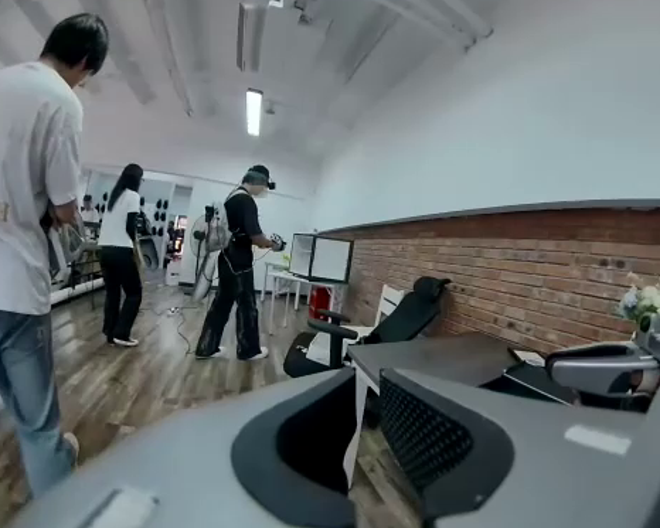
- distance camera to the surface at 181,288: 3.51 metres
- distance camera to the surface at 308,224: 4.16 metres
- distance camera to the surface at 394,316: 1.29 metres
